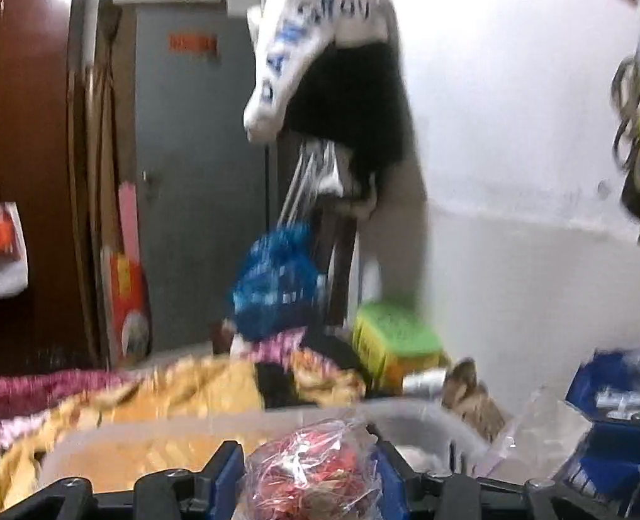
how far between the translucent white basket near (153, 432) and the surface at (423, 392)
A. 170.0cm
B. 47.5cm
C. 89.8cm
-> C
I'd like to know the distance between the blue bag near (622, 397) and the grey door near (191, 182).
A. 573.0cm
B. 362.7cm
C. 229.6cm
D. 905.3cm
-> C
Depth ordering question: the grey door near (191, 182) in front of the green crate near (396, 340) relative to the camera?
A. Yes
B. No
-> B
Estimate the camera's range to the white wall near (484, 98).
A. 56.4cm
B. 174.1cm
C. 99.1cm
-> C
